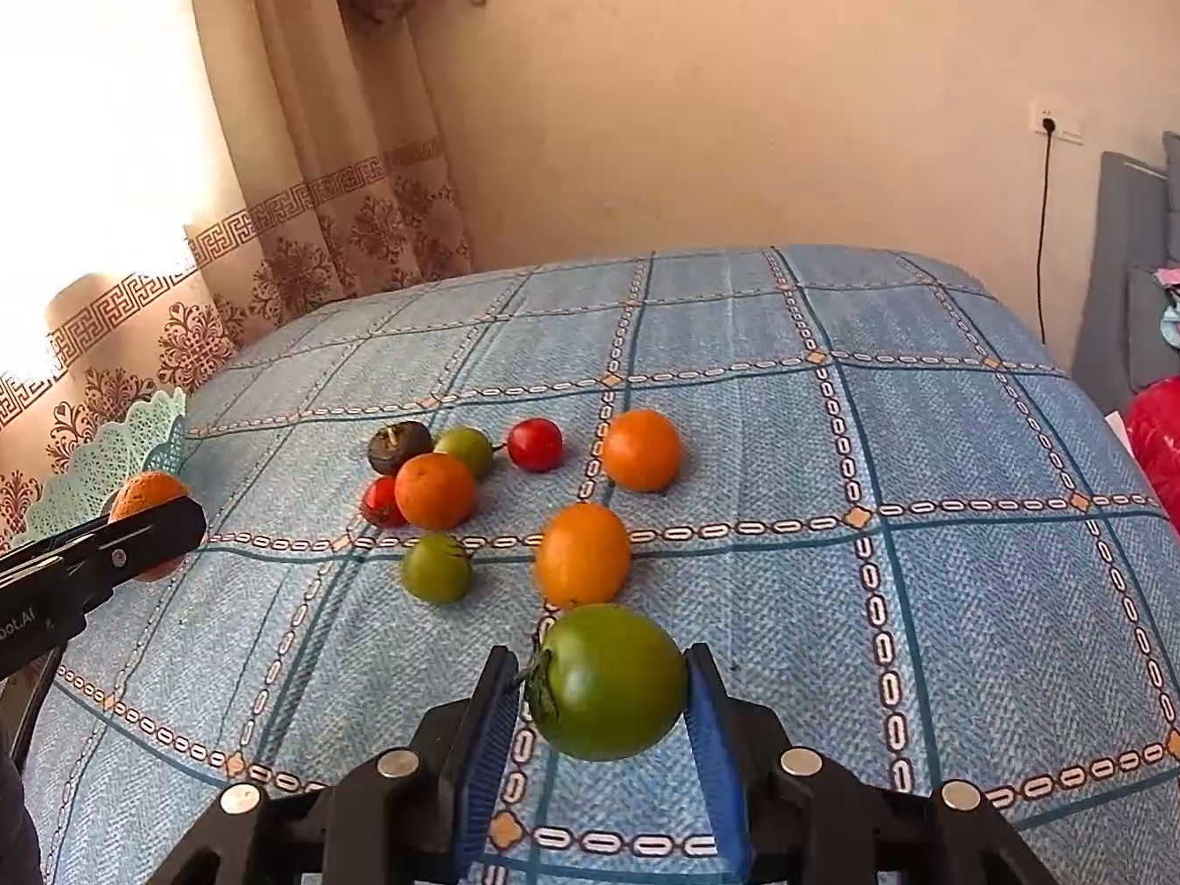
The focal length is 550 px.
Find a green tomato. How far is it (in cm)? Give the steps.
Pixel: (464, 443)
Edges: (444, 432), (492, 465)
Size in the image = sqrt((492 - 444)^2 + (465 - 432)^2) = 58 px
True size: about 3.1 cm
Depth = focal length * true size / size in the image = 550 * 3.1 / 58 = 29.4 cm
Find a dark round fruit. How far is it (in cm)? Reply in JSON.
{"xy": [395, 443], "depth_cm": 29.2}
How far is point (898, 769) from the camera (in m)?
0.141
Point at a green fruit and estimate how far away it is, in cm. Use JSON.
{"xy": [606, 681], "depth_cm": 10.0}
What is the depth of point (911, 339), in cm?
30.5
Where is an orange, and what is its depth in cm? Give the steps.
Pixel: (582, 558)
Edges: (535, 560), (629, 546)
Size in the image = sqrt((629 - 535)^2 + (560 - 546)^2) = 95 px
True size: about 3.6 cm
Depth = focal length * true size / size in the image = 550 * 3.6 / 95 = 20.8 cm
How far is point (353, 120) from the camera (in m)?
0.700
